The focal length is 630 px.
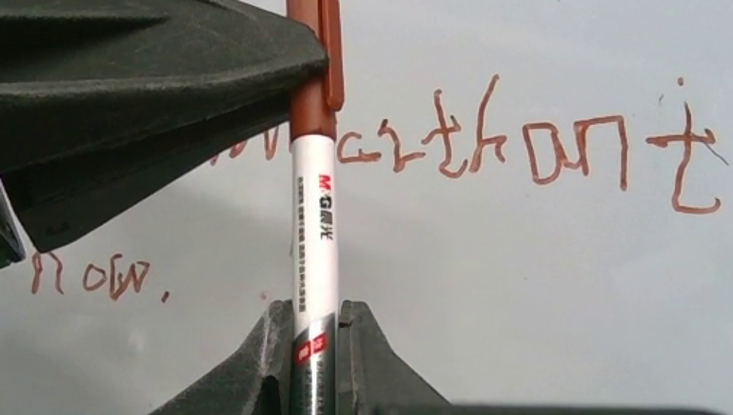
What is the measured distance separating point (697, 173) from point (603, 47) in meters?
0.059

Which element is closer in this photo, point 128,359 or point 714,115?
point 714,115

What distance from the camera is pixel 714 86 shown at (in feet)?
0.772

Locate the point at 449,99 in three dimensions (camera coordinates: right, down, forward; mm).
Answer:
(33, -43, 258)

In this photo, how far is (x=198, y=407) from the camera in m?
0.081

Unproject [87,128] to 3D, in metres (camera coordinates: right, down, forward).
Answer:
(-0.054, -0.015, 0.122)

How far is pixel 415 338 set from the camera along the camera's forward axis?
0.271 meters

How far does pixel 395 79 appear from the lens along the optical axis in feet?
0.862

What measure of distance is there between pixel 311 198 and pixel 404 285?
14.5 cm

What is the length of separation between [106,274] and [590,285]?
0.223m

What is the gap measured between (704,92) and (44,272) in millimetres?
307

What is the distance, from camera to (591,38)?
244 mm

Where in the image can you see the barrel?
(314, 237)

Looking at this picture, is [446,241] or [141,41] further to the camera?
[446,241]

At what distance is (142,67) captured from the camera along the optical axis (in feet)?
0.426

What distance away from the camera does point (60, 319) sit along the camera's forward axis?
0.313 metres

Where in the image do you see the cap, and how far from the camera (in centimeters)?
[312,112], 14.6 centimeters

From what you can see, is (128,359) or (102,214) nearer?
(102,214)

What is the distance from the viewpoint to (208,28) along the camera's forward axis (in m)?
0.140
